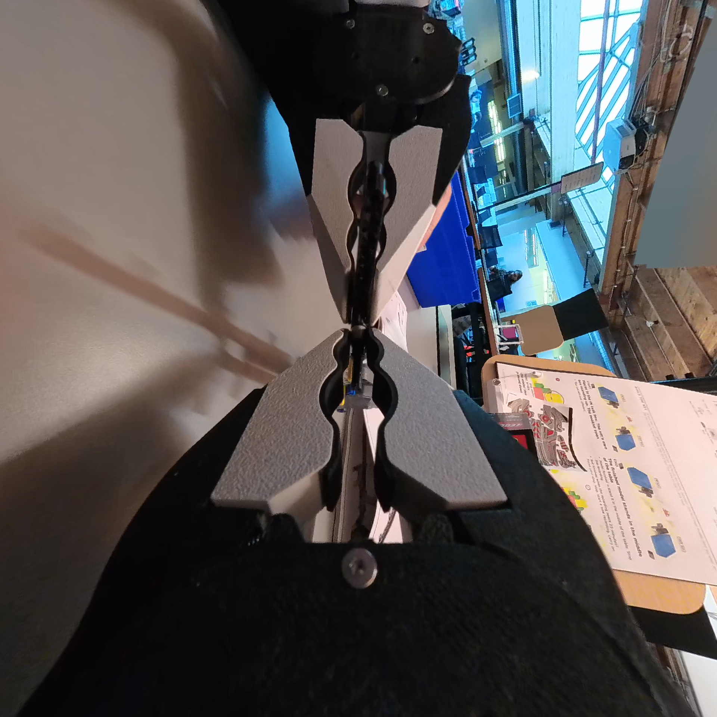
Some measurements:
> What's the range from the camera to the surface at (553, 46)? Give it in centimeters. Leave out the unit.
460.1
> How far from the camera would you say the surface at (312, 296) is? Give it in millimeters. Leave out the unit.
243
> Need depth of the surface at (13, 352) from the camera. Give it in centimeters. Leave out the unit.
9.1
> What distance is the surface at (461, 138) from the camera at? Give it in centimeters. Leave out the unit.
14.7
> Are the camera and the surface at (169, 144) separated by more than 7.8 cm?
Yes.
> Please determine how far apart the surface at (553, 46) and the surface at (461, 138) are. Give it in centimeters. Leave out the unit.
708.4
